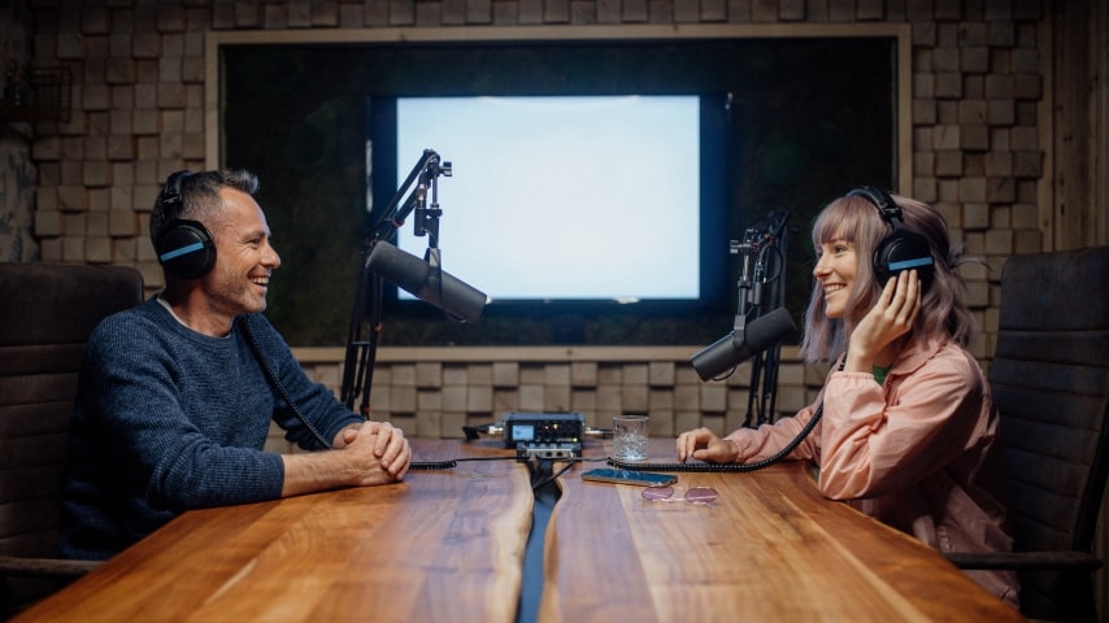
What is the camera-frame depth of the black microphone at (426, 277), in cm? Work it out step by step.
Opposite edges: (371, 252), (482, 312)
Physical span parallel to the image plane ≈ 25.6 cm
Span in pixels = √((482 - 371)² + (312 - 252)²) = 126 px
Focal length ≈ 890 px
Distance from the camera = focal length × physical span / span in pixels = 890 × 25.6 / 126 = 180.8 cm
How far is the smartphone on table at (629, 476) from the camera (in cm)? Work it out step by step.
Opposite edges: (581, 473), (677, 481)
Physical span parallel to the image plane ≈ 18.2 cm
Span in pixels = √((677 - 581)² + (481 - 473)²) = 96 px
Distance from the camera = focal length × physical span / span in pixels = 890 × 18.2 / 96 = 168.7 cm
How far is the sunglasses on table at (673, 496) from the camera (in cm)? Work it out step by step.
Opposite edges: (641, 493), (718, 495)
Physical span parallel to the image plane ≈ 13.0 cm
Span in pixels = √((718 - 641)² + (495 - 493)²) = 77 px
Distance from the camera = focal length × physical span / span in pixels = 890 × 13.0 / 77 = 150.3 cm
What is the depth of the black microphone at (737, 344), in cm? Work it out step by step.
Opposite edges: (694, 371), (791, 315)
Physical span parallel to the image plane ≈ 23.1 cm
Span in pixels = √((791 - 694)² + (371 - 315)²) = 112 px
Distance from the camera = focal length × physical span / span in pixels = 890 × 23.1 / 112 = 183.6 cm
